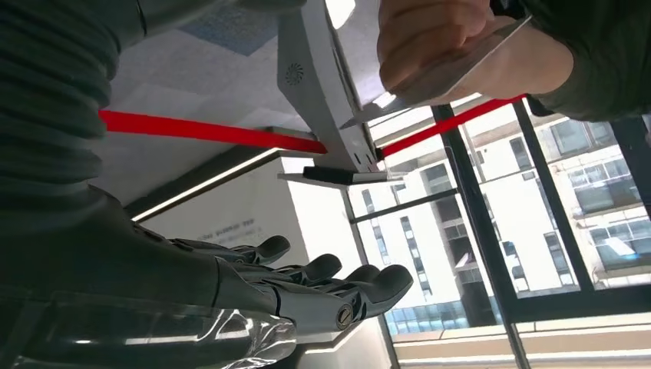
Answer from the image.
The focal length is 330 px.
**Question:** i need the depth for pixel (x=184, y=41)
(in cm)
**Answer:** Roughly 174 cm.

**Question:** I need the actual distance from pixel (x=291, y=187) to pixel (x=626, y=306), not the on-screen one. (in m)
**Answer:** It comes to 2.93 m.

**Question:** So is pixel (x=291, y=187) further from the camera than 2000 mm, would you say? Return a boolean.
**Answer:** true

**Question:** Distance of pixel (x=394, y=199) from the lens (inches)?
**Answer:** Maybe 147 in.

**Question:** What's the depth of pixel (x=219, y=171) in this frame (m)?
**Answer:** Roughly 3.66 m from the viewpoint.

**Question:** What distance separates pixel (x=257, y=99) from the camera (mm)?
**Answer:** About 2606 mm.

